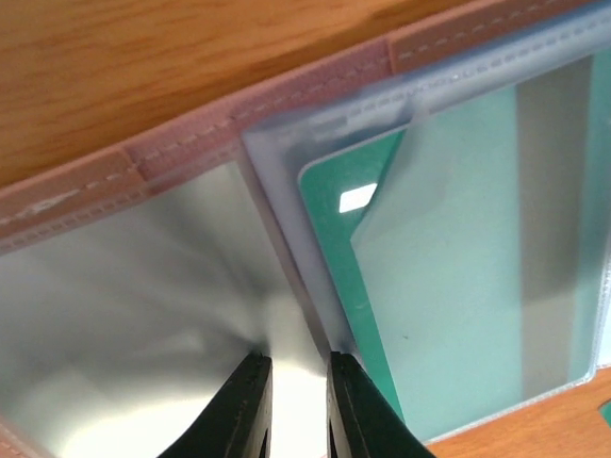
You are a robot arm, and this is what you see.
The range from the camera to pixel 329,201 is 2.9 inches.
The camera sees pixel 449,181 at a depth of 3.0 inches.
Given pixel 226,350 and pixel 472,448, the farther one from the lens is pixel 472,448.
